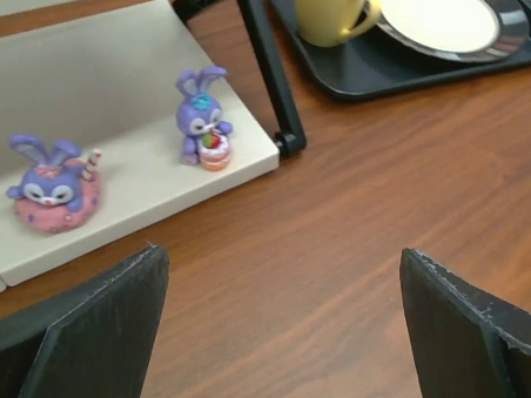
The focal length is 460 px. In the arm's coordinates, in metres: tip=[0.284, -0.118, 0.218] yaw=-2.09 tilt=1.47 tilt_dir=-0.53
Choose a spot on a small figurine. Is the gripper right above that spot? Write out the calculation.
Small figurine: at (56, 195)
Going straight down, the gripper lands at: (258, 392)
Gap right in the image ≈ -0.143 m
Gap up in the image ≈ 0.103 m
Image right, in the arm's axes = (cos(yaw), sin(yaw)) = (cos(-2.09), sin(-2.09)) = (-0.496, -0.868)
Image up, in the arm's axes = (-sin(yaw), cos(yaw)) = (0.868, -0.496)
Move = gap right × image right + gap up × image up = -0.143 × (-0.496, -0.868) + 0.103 × (0.868, -0.496) = (0.160, 0.073) m
Goal = tip + move = (0.284, -0.118) + (0.160, 0.073) = (0.444, -0.045) m
Length of the move = √(0.160² + 0.073²) = 0.176 m
Lined up (within 0.02 m)? 0.176 ≥ 0.02, so no
